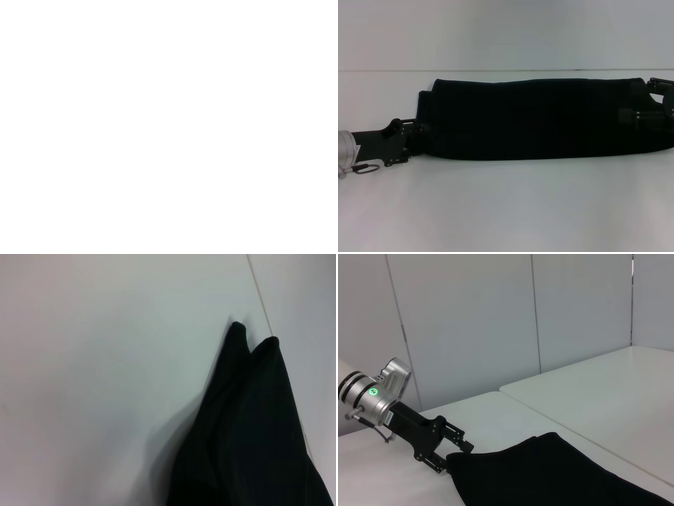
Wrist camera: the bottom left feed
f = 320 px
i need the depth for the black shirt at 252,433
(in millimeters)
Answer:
251 millimeters.
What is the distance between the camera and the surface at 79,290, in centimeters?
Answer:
It's about 14.0 centimeters away.
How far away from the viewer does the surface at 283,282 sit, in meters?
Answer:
0.383 meters or so.
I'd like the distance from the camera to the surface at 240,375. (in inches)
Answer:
The camera is 9.6 inches from the surface at 240,375.
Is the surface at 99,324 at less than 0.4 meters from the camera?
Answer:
Yes
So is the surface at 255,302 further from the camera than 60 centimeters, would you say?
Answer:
No
